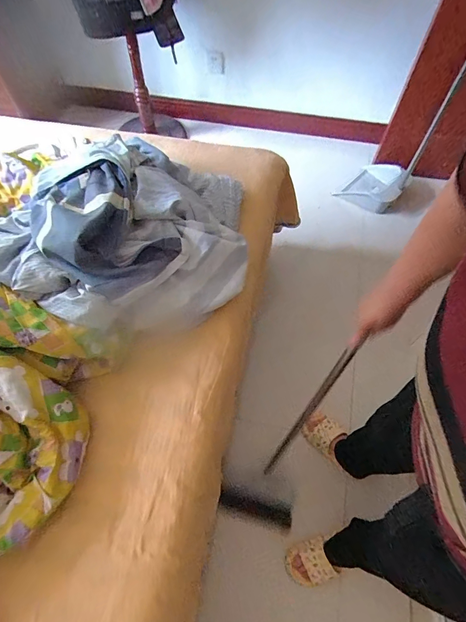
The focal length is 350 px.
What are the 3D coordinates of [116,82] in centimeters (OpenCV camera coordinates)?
(-60.8, -116.2, 191.0)

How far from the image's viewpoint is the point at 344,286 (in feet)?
5.737

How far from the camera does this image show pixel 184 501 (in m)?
0.656

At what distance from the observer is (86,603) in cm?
52.0

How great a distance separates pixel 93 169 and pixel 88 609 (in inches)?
31.56

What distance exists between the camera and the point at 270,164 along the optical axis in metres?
1.059

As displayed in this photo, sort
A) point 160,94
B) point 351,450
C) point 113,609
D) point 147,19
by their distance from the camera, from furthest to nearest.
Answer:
point 160,94 > point 147,19 > point 351,450 > point 113,609

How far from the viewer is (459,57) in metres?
1.335

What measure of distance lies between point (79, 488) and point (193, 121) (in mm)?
1873

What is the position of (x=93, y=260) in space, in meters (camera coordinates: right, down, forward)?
(-0.273, -0.094, 0.683)

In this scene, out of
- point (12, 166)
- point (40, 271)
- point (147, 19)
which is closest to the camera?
point (40, 271)

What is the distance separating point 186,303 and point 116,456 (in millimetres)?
338

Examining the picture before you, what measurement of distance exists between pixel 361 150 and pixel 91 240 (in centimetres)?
153.3

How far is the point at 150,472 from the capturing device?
64.0 cm

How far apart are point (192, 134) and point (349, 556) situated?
6.442ft

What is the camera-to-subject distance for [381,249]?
1.745 metres

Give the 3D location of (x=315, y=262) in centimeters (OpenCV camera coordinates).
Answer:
(38.5, -21.9, 169.1)

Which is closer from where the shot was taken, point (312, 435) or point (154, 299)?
point (154, 299)

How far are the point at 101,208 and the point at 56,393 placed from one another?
35.6cm

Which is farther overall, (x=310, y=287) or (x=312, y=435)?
(x=310, y=287)

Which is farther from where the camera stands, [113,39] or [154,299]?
[113,39]

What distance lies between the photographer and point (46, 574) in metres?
0.538

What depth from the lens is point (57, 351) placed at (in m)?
0.646
